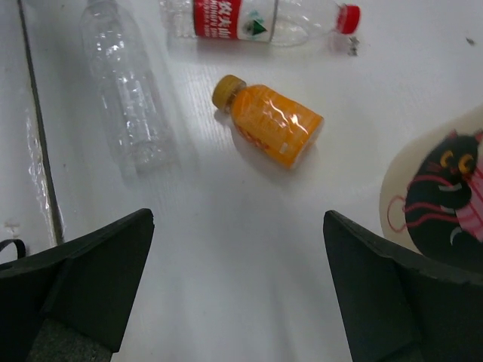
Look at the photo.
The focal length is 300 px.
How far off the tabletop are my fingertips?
The tips are 6.8 inches up.
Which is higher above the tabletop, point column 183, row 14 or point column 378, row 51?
Point column 183, row 14 is higher.
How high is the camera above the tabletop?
The camera is at 12.7 inches.
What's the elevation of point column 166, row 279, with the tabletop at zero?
It's 0.0 inches up.
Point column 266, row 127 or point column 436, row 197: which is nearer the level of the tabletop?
Point column 266, row 127 is lower.
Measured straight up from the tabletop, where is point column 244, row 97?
Its height is 1.8 inches.
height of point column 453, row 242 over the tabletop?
Its height is 3.8 inches.
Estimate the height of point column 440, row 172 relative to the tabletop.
Its height is 3.7 inches.
